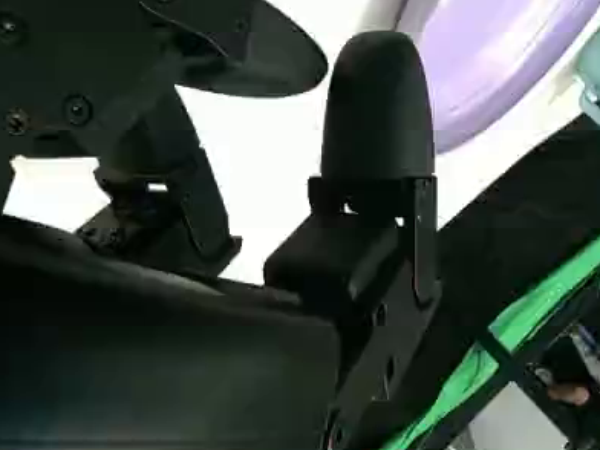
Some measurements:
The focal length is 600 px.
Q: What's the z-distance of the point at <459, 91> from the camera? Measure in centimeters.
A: 36.5cm
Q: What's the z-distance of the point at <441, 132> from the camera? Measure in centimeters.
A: 36.9cm
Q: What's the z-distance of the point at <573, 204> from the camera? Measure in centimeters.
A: 95.3cm
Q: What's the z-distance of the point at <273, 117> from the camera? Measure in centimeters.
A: 26.8cm
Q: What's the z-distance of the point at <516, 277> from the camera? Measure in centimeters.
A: 90.5cm
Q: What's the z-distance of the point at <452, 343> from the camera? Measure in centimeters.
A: 87.9cm
